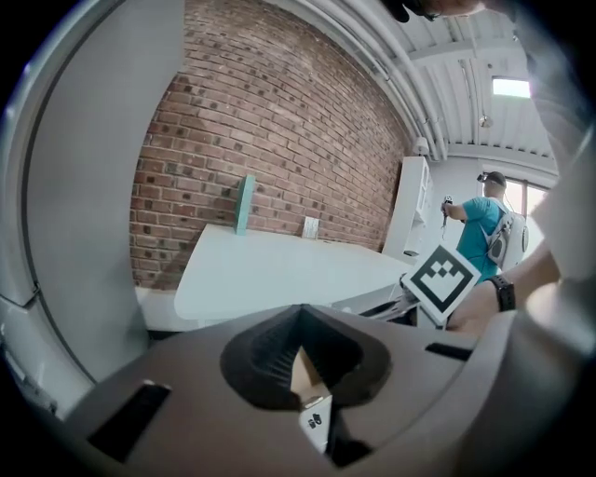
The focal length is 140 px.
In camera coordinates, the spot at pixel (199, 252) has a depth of 0.296 m.
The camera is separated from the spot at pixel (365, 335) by 0.060 m.
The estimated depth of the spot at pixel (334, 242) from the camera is 1.031 m.
